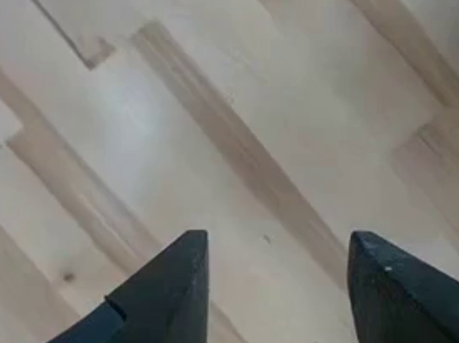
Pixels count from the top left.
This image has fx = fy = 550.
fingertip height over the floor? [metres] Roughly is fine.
about 0.17 meters
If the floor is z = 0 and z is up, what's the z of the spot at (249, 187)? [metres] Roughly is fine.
about 0.00 meters
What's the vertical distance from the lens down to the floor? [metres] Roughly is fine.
about 0.28 meters
